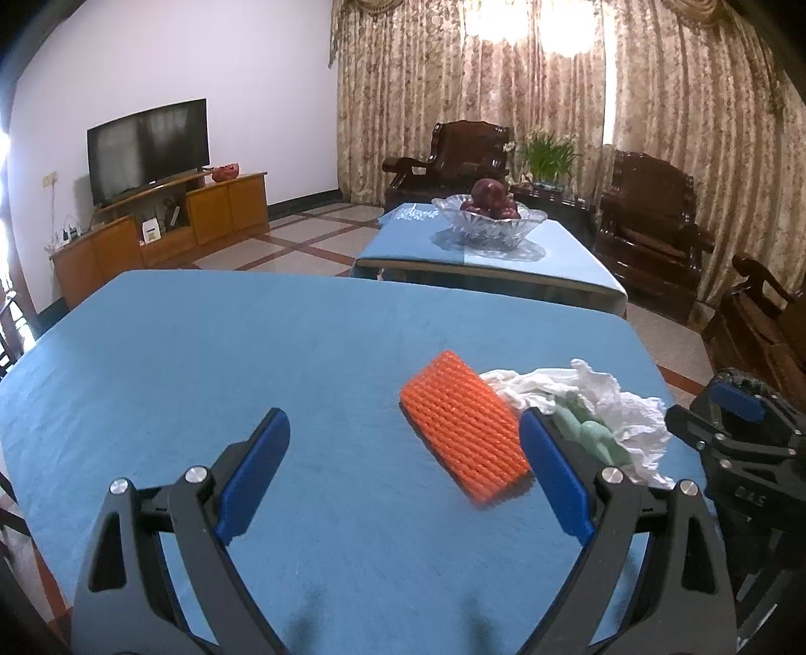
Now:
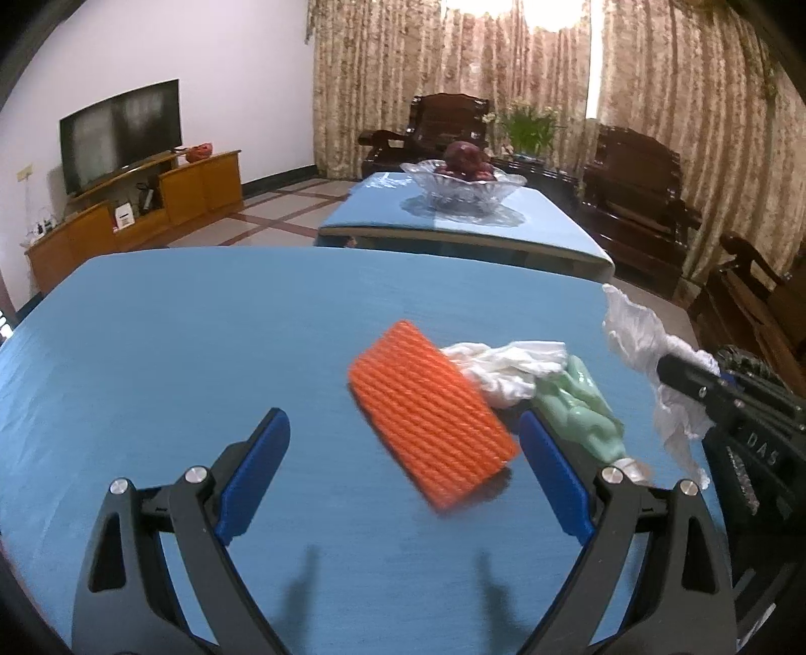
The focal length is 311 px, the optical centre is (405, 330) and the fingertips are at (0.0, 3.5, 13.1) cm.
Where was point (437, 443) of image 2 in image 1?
[477, 449]
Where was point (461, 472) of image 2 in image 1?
[496, 473]
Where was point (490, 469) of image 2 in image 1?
[520, 470]
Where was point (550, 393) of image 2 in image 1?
[567, 410]
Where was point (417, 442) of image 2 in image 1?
[461, 449]
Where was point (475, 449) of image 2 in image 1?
[508, 454]
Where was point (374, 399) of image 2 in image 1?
[424, 415]
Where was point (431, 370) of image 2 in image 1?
[472, 391]
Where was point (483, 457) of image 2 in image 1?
[514, 460]
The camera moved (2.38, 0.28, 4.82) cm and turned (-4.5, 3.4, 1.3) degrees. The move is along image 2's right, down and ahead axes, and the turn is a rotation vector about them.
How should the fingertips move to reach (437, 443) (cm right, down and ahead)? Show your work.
Same point in image 1: (477, 449)
Lens distortion: too large to triangulate
Estimated depth ≈ 18.1 cm
Right of the camera ≈ 1.9 cm
Down from the camera ≈ 6.9 cm
From the fingertips = (right, down, depth) - fingertips = (1.9, 6.9, 18.1) - (0.0, 3.5, 13.1) = (1.9, 3.4, 5.0) cm
Between the fingers? no
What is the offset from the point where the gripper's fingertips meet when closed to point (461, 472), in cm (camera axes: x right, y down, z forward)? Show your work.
Same point in image 1: (496, 473)
Lens distortion: too large to triangulate
Estimated depth ≈ 16.8 cm
Right of the camera ≈ 3.3 cm
Down from the camera ≈ 8.4 cm
From the fingertips = (right, down, depth) - fingertips = (3.3, 8.4, 16.8) - (0.0, 3.5, 13.1) = (3.3, 4.9, 3.7) cm
Between the fingers? no
